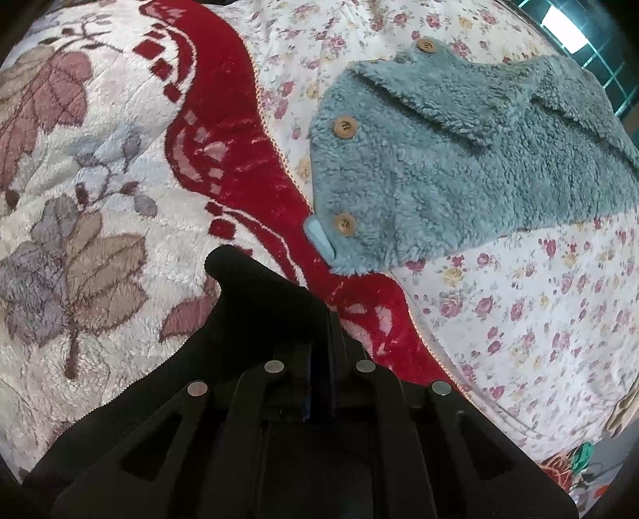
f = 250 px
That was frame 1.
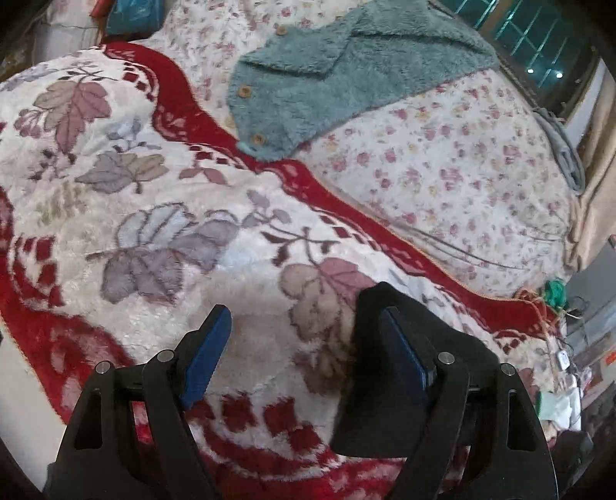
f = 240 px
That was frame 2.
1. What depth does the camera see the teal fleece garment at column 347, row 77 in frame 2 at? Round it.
approximately 15in
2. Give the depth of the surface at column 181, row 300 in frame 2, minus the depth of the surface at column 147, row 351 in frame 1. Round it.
2in
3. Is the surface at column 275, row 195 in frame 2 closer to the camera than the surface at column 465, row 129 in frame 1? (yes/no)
no
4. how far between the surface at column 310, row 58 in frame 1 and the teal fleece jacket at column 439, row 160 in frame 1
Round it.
approximately 9in
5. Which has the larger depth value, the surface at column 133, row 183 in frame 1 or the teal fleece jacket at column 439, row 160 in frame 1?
the teal fleece jacket at column 439, row 160 in frame 1
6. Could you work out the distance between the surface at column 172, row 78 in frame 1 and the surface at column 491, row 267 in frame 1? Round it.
approximately 16in
